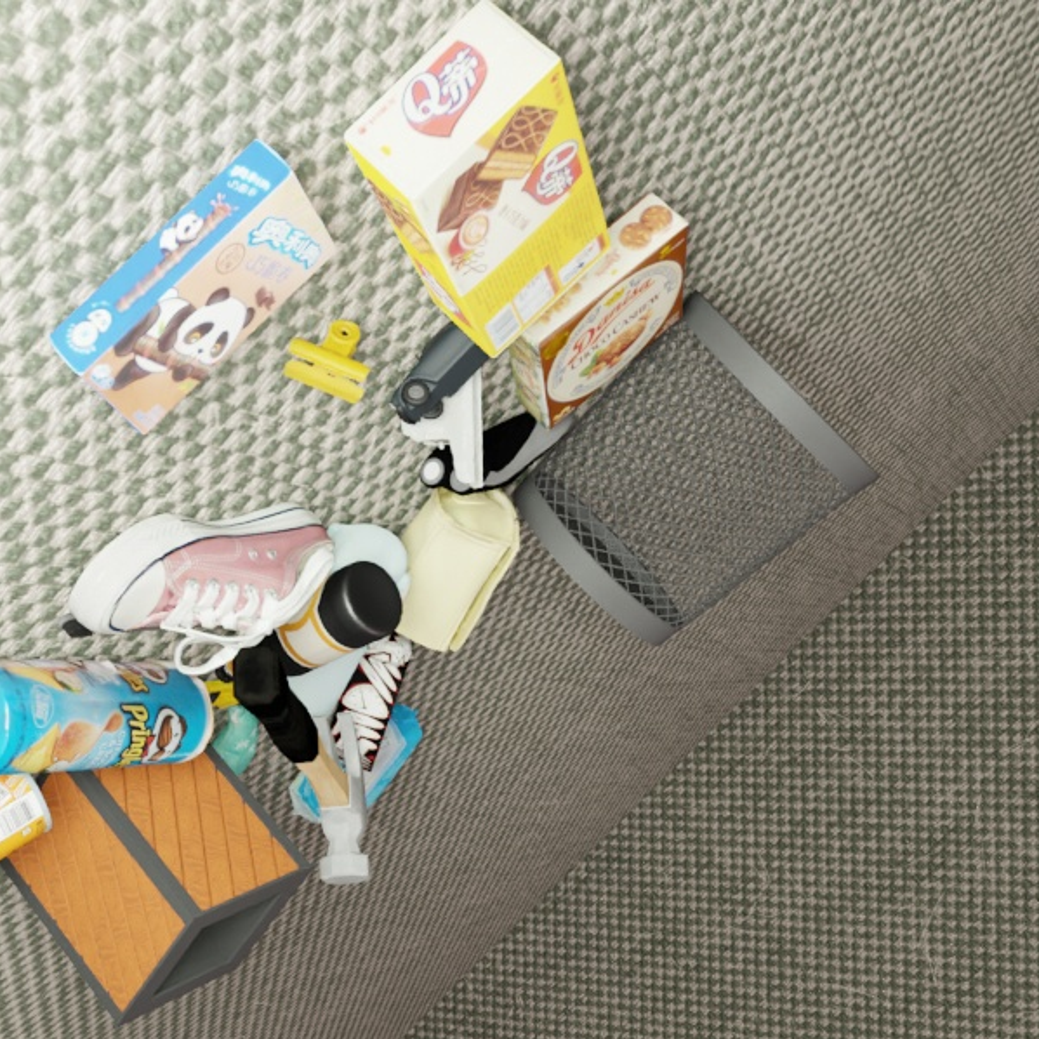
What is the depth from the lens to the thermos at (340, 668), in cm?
127.4
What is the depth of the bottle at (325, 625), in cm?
120.2
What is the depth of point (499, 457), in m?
1.24
